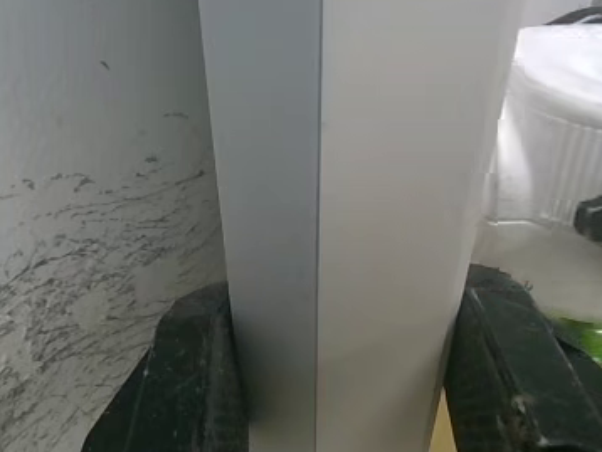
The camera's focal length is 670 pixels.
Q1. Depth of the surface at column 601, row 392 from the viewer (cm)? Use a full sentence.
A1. Relative to the camera, the surface at column 601, row 392 sits at a depth of 6.7 centimeters.

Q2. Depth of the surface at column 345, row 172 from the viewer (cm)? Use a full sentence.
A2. Relative to the camera, the surface at column 345, row 172 sits at a depth of 6.7 centimeters.

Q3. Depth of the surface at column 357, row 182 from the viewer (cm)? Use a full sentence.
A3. Relative to the camera, the surface at column 357, row 182 sits at a depth of 6.8 centimeters.

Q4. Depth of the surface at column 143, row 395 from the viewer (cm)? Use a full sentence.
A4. Relative to the camera, the surface at column 143, row 395 sits at a depth of 7.1 centimeters.

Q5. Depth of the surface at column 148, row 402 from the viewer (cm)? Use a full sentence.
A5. Relative to the camera, the surface at column 148, row 402 sits at a depth of 6.9 centimeters.

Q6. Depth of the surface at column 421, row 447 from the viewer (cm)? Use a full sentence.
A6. Relative to the camera, the surface at column 421, row 447 sits at a depth of 9.5 centimeters.

